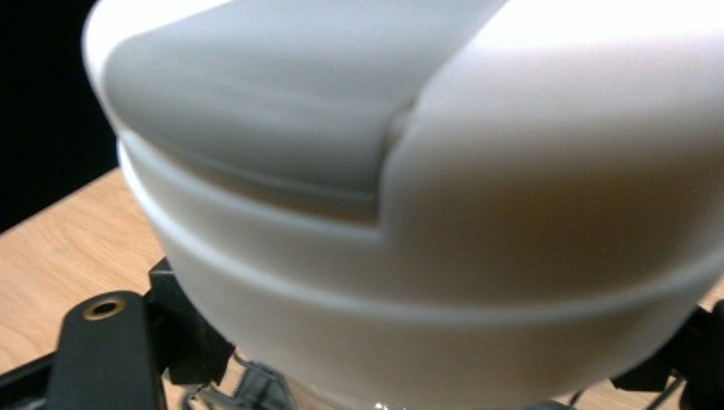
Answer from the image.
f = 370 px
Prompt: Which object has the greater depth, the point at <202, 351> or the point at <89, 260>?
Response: The point at <89, 260> is more distant.

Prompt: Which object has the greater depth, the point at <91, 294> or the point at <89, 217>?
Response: The point at <89, 217> is more distant.

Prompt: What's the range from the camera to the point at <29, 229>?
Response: Roughly 39.3cm from the viewpoint.

